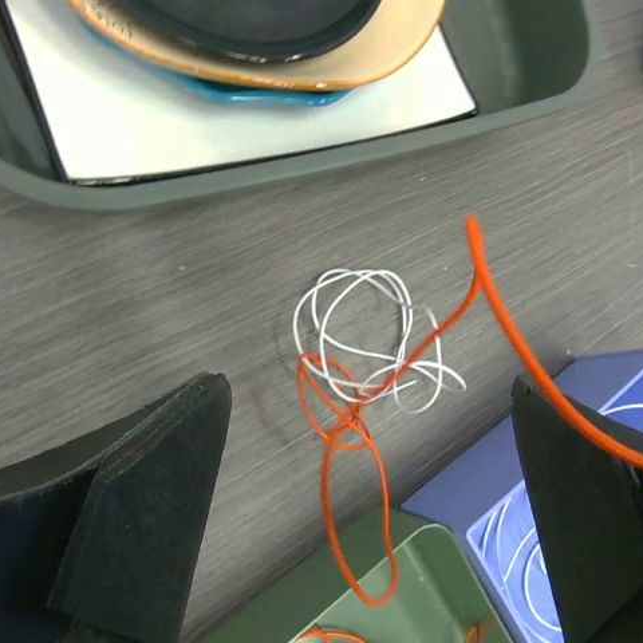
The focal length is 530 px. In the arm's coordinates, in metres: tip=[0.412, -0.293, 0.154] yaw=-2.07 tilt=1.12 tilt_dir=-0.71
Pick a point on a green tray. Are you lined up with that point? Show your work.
Green tray: at (438, 602)
Where the gripper would land if it went straight down: (268, 408)
Offset right in the image ≈ 0.099 m
Offset up in the image ≈ -0.107 m
Image right, in the arm's axes = (cos(yaw), sin(yaw)) = (cos(-2.07), sin(-2.07)) = (-0.479, -0.878)
Image up, in the arm's axes = (-sin(yaw), cos(yaw)) = (0.878, -0.479)
Move = offset right · image right + offset up · image up = 0.099 · (-0.479, -0.878) + (-0.107) · (0.878, -0.479) = (-0.141, -0.036) m
Goal = tip + move = (0.412, -0.293) + (-0.141, -0.036) = (0.271, -0.329) m
Distance to move = √((-0.141)² + (-0.036)²) = 0.146 m
Lined up (within 0.02 m)? 0.146 ≥ 0.02, so no
